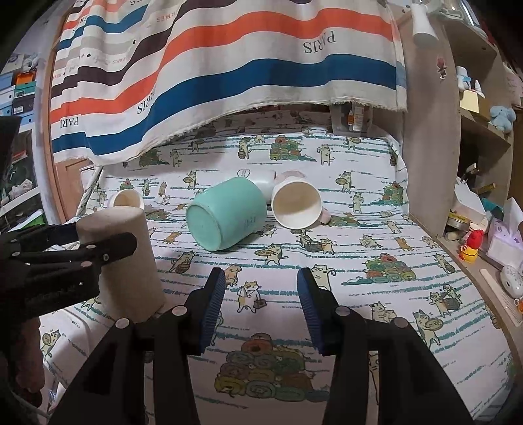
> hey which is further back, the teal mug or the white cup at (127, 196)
The white cup is further away.
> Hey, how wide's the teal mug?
Close to 82 mm.
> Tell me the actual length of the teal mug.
close to 117 mm
